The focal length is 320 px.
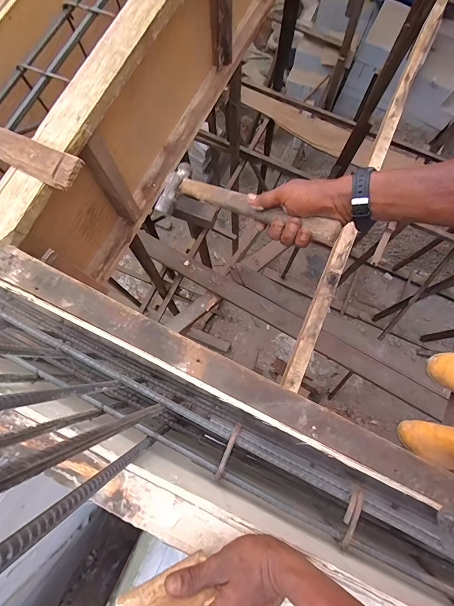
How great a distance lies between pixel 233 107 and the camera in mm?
1782

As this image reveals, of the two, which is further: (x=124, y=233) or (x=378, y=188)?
(x=124, y=233)

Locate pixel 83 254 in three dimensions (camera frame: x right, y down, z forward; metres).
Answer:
(-0.375, -0.127, 0.843)

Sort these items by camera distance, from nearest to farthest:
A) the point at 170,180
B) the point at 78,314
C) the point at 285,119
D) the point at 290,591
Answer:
the point at 290,591 < the point at 78,314 < the point at 170,180 < the point at 285,119

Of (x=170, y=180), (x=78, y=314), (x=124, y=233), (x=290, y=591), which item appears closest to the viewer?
(x=290, y=591)

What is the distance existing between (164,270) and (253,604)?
1.799 m

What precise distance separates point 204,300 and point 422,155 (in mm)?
1757

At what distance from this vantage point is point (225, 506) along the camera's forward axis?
16.51 inches

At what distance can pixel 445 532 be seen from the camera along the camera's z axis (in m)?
0.372

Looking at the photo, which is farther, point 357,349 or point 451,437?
point 357,349

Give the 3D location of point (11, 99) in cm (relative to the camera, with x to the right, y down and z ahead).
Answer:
(-46.9, -44.3, 70.1)

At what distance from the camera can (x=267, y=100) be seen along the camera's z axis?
89.14 inches

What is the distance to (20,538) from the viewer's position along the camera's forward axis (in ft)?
0.647

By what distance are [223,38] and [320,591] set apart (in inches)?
48.76

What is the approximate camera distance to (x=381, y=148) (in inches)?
36.98

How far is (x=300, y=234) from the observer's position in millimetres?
415

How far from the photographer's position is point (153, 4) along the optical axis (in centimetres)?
63.6

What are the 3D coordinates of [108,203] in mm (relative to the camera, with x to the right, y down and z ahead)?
(-313, -262, 849)

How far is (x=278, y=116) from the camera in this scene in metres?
2.250

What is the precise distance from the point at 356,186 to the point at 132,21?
0.584 meters

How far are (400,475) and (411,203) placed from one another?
36.6cm

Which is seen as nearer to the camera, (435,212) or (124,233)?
(435,212)

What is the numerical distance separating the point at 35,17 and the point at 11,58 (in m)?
0.104
